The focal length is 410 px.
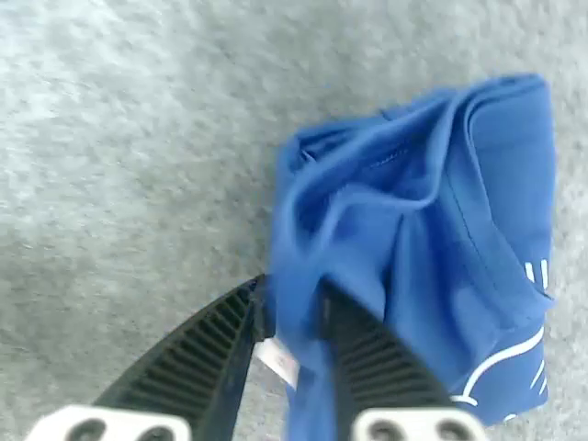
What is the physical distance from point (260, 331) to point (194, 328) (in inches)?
0.89

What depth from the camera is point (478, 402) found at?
0.203 meters

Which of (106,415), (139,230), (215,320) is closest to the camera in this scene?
(106,415)

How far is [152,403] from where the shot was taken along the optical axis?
3.16 inches

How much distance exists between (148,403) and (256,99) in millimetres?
127

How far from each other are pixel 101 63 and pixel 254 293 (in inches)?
4.42

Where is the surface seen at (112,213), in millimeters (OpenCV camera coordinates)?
(-83, -3, 181)

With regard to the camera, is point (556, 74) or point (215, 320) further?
point (556, 74)

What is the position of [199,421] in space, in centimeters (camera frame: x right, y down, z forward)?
(-1.9, 3.7, 7.8)

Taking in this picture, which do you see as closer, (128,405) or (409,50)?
(128,405)

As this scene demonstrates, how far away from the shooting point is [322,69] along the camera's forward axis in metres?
0.171

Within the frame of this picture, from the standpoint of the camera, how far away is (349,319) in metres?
0.111

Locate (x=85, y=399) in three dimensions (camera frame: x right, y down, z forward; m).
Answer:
(-0.108, 0.089, 0.207)

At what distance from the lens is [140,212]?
18.2 cm

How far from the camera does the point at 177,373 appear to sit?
0.292 ft

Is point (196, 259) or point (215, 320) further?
point (196, 259)

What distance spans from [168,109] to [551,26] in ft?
0.541

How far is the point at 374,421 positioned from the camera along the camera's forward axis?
7.3 cm

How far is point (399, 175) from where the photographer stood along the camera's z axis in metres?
0.159

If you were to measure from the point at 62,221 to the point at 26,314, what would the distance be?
0.050 meters

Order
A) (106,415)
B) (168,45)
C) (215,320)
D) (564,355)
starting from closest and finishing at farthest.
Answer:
(106,415) < (215,320) < (168,45) < (564,355)

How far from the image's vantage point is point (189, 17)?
16.1cm

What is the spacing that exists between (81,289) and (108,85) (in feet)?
0.302
